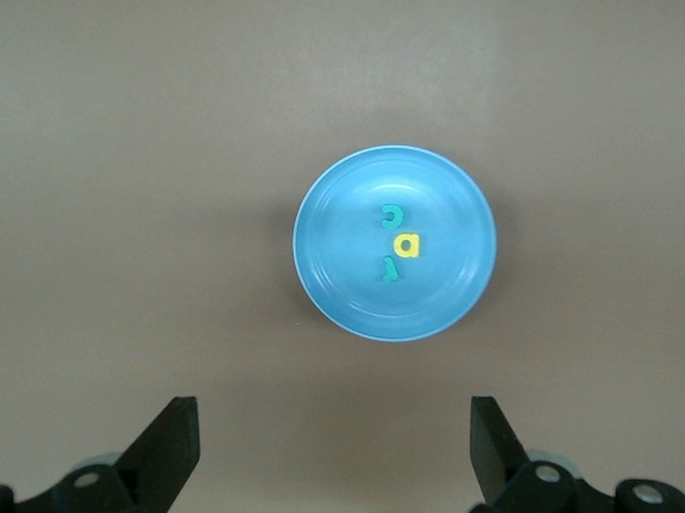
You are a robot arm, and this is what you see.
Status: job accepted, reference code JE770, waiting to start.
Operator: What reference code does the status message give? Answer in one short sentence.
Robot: The reference code is JE770.
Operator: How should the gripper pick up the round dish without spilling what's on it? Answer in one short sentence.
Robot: Grip it gently by the rim and keep it level as you lift.
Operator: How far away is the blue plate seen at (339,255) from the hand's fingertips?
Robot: roughly 31.3 cm
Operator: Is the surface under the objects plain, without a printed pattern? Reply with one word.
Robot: Yes
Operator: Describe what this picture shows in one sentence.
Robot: A blue plate holding two teal pieces and one yellow piece shaped like characters sits on a plain beige-grey surface, with two black gripper fingers at the bottom corners.
